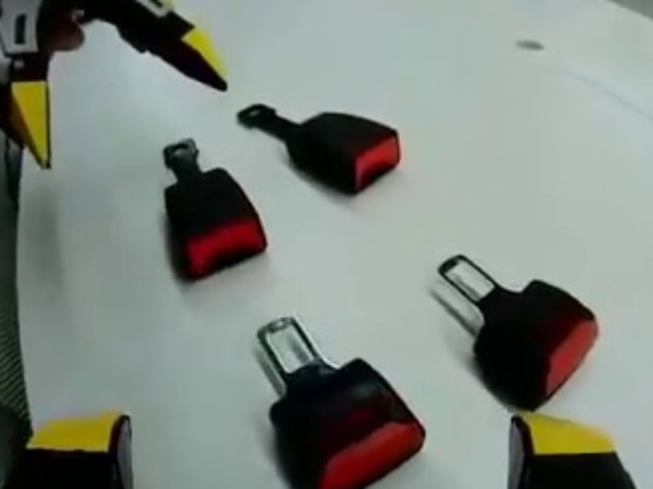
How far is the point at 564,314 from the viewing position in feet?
0.57

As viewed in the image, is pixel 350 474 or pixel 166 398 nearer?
pixel 350 474

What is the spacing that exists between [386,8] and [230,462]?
2.148 ft

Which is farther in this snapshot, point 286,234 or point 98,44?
point 98,44

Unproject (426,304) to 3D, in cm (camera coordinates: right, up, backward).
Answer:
(5.5, -3.3, -22.5)

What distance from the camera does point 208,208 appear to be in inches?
9.54

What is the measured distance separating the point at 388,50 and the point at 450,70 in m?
0.09

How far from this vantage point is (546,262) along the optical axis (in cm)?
24.0

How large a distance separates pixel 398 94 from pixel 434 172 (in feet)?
0.43

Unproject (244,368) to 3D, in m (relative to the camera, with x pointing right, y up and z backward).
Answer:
(-0.041, -0.062, -0.203)

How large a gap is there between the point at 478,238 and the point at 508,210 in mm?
39

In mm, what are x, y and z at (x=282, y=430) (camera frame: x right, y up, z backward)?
(-17, -77, -162)

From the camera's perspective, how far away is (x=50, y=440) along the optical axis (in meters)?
0.07

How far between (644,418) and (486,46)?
48.1 cm

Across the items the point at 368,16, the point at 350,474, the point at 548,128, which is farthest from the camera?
the point at 368,16

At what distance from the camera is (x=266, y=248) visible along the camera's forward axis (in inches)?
9.92

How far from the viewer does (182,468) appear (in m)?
0.17

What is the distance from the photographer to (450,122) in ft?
1.18

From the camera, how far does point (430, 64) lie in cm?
44.7

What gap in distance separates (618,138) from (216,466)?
43.6 cm

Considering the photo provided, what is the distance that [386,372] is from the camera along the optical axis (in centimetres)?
19.8

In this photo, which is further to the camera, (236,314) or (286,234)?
(286,234)

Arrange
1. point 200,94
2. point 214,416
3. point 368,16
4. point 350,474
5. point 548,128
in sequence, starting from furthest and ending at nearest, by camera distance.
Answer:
point 368,16, point 200,94, point 548,128, point 214,416, point 350,474
